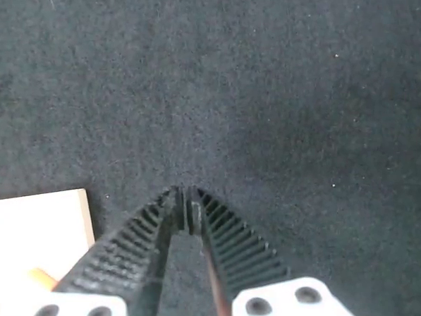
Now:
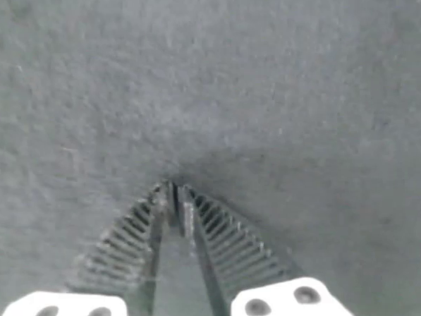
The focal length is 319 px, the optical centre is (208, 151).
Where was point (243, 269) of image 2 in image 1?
moved
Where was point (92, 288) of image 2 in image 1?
moved
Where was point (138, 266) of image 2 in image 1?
moved
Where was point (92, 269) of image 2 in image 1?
moved
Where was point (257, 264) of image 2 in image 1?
moved
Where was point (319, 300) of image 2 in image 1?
on the gripper
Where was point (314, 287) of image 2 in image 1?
on the gripper
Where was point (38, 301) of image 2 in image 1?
on the gripper
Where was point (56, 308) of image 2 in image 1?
on the gripper
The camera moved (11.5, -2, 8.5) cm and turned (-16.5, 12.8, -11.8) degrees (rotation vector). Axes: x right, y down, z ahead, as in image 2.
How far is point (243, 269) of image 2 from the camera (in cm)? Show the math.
Match in image 1: it moved, so can't triangulate
Depth ≈ 8.7 cm
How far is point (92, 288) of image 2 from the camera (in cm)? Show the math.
Match in image 1: it moved, so can't triangulate
Depth ≈ 8.2 cm
